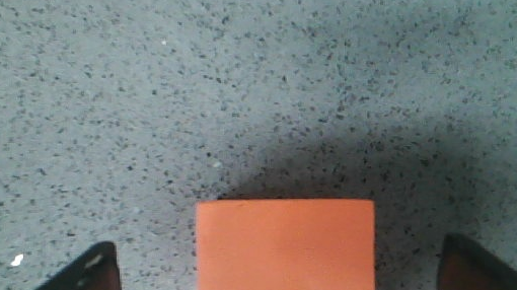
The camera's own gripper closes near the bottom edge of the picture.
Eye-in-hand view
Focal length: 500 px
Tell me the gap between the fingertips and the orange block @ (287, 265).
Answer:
4.8 cm in a straight line.
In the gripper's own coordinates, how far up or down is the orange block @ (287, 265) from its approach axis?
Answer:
Go 2.5 cm down.
